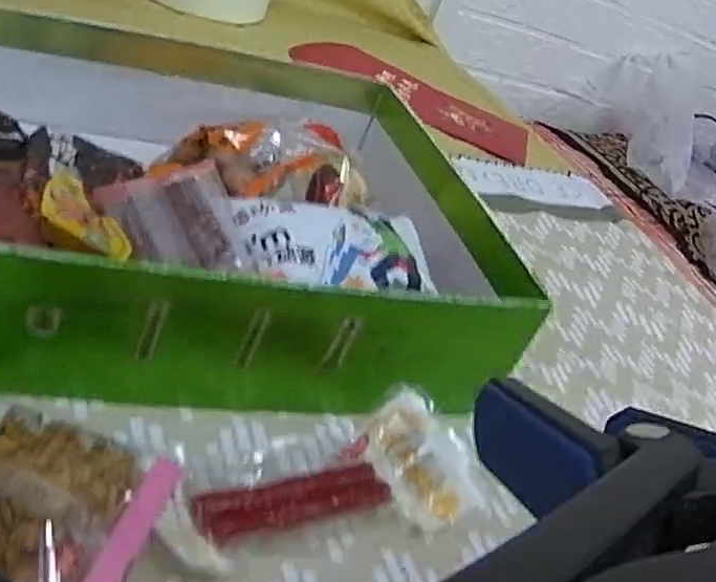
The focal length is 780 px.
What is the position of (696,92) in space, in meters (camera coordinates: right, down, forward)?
(0.546, -0.293, 1.129)

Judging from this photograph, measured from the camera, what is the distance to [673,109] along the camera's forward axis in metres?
1.056

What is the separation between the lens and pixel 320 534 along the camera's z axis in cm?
27.6

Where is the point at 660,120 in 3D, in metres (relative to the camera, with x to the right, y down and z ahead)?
(0.445, -0.232, 1.055)

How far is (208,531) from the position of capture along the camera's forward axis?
0.819 ft

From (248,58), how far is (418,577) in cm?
29.5

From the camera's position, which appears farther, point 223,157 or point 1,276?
point 223,157

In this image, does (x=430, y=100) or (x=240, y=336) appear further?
(x=430, y=100)

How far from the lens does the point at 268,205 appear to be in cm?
32.6

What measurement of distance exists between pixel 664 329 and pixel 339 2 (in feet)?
1.675

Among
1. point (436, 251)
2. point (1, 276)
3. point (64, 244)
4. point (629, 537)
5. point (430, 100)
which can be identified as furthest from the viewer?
point (430, 100)

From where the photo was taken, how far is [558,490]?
0.388ft

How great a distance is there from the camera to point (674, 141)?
40.06 inches

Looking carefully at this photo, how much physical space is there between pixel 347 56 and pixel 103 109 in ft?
1.098

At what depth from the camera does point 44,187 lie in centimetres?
30.8

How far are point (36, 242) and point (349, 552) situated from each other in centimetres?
16.2

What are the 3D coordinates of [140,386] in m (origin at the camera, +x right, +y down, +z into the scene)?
(-0.079, 0.036, 0.280)

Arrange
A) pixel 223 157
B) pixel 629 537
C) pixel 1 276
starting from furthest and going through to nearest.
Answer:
pixel 223 157 → pixel 1 276 → pixel 629 537

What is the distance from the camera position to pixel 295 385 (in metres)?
0.306

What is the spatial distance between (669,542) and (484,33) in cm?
94.3

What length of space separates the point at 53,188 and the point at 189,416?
4.07 inches

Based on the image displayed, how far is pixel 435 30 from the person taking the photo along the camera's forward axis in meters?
0.913
